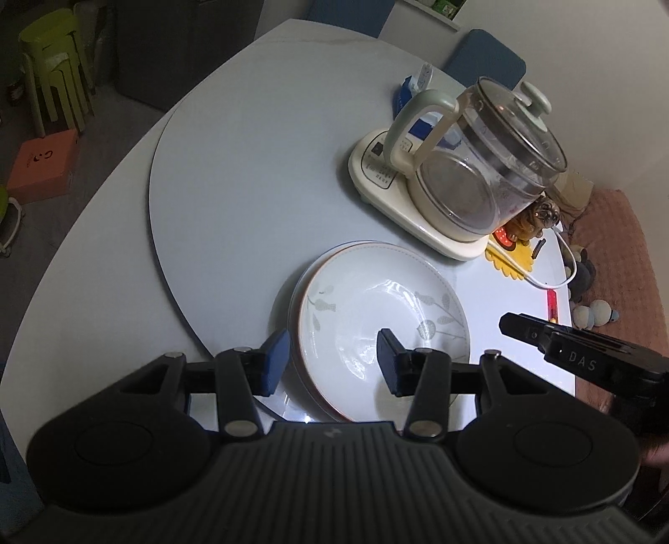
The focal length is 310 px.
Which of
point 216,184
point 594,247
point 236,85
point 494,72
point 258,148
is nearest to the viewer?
point 216,184

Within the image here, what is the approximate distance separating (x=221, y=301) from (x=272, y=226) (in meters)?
0.106

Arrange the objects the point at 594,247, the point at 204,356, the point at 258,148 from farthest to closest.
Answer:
the point at 594,247 > the point at 258,148 > the point at 204,356

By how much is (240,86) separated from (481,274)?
49.6 centimetres

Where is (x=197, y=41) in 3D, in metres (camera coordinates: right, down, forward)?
(-0.584, -0.948, 0.998)

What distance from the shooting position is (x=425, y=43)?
4.119 feet

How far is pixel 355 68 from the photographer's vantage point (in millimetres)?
621

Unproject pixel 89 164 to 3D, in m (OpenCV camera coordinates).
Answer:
(-1.143, -0.461, 1.081)

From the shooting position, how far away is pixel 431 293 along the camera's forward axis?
33.3 centimetres

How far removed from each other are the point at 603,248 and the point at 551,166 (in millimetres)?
1630

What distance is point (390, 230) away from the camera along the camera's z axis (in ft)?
1.339

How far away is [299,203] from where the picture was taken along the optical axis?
0.377 metres

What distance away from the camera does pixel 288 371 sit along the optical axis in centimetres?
28.4

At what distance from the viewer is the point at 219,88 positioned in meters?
0.434

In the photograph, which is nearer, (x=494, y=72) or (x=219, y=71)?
(x=219, y=71)

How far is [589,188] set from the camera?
4.589 feet

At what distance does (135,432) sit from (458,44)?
1749mm

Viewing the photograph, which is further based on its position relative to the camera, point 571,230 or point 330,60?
point 571,230

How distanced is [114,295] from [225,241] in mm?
138

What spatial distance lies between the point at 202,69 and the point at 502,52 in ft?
4.798

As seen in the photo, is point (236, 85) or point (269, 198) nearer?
point (269, 198)

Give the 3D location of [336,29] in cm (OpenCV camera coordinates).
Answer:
(0.7, -70.4, 75.1)

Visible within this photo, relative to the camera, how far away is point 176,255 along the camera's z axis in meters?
0.295
